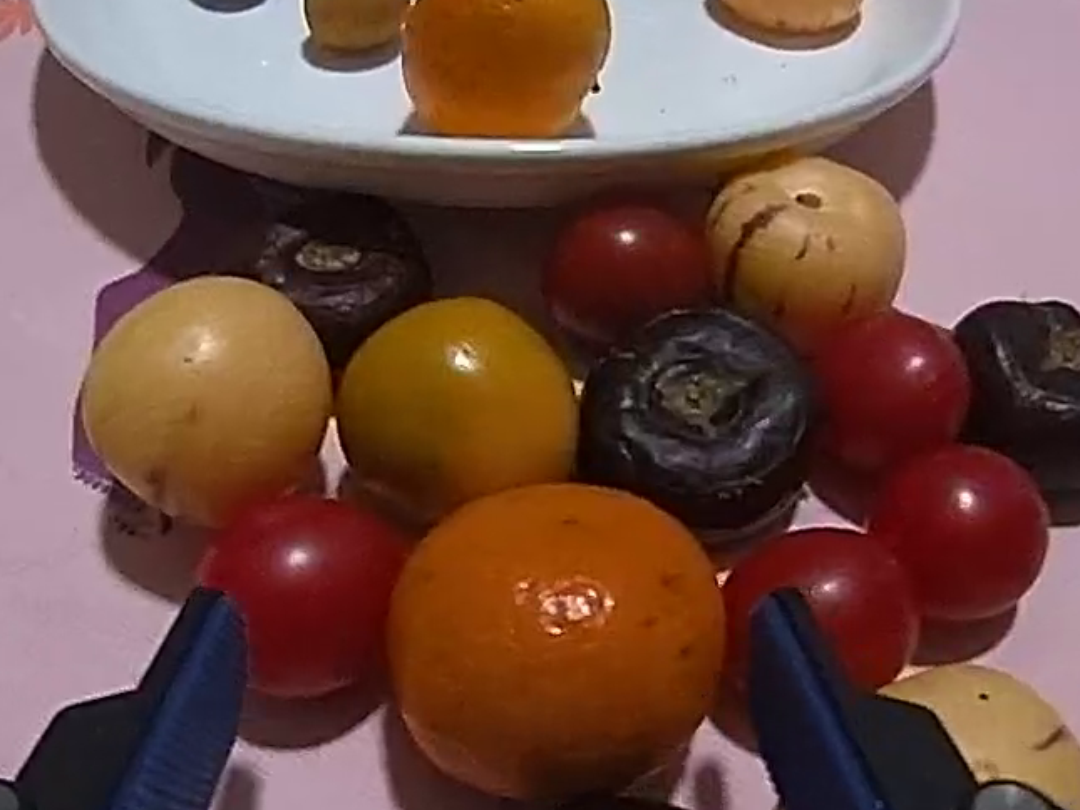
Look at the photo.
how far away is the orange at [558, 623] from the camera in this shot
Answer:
120 millimeters
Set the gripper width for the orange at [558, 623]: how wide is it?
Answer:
43 millimeters
